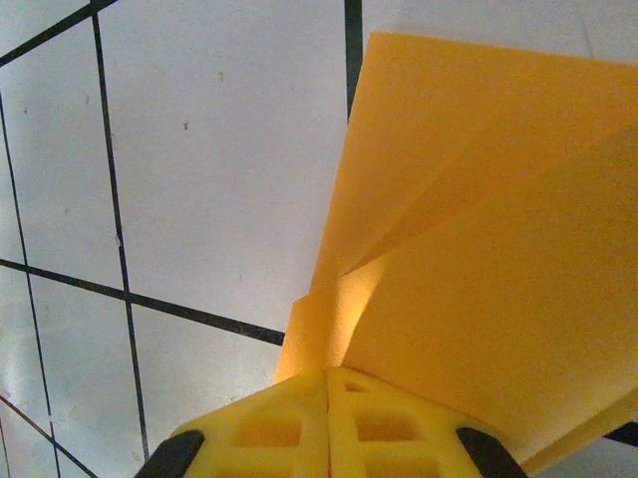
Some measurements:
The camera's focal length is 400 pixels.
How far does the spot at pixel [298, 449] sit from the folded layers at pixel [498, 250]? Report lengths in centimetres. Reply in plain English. The real-world distance between the folded layers at pixel [498, 250] and the spot at pixel [298, 449] is approximately 4.4 centimetres.
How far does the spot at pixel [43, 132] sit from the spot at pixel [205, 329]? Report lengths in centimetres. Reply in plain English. The real-world distance between the spot at pixel [205, 329] and the spot at pixel [43, 132] is approximately 12.1 centimetres.
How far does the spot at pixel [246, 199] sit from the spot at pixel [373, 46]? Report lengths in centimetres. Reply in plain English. The real-world distance between the spot at pixel [373, 46] and the spot at pixel [246, 199] is approximately 4.8 centimetres.
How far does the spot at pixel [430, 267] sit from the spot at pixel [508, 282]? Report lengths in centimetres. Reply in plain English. The real-world distance between the spot at pixel [508, 282] and the spot at pixel [430, 267] is approximately 1.3 centimetres.
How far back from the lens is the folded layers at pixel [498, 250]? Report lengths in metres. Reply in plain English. Looking through the camera, the folded layers at pixel [498, 250] is about 0.063 metres away.
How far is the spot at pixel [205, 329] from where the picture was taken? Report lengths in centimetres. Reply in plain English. The distance between the lens and the spot at pixel [205, 329] is 12.1 centimetres.
